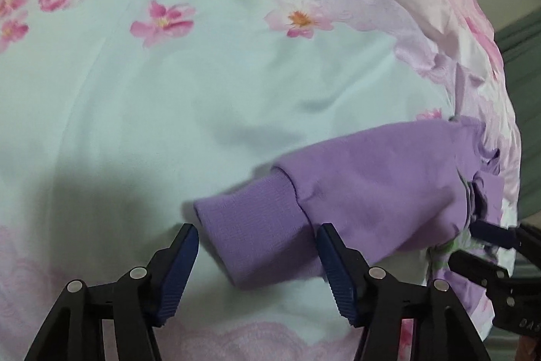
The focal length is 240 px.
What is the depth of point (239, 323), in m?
0.128
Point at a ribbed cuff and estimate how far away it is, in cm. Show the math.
Pixel: (258, 229)
Opposite edges: (218, 254), (306, 217)
Apparent size = √((306 − 218)² + (254 − 217)²) = 95 px
True size ≈ 5.0 cm
Depth = focal length × true size ÷ apparent size = 240 × 5.0 ÷ 95 = 12.6 cm
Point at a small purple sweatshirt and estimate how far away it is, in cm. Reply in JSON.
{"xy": [389, 186], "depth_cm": 13.8}
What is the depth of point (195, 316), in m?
0.121
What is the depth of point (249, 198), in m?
0.119
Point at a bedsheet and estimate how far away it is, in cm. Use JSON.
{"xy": [140, 61], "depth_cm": 12.5}
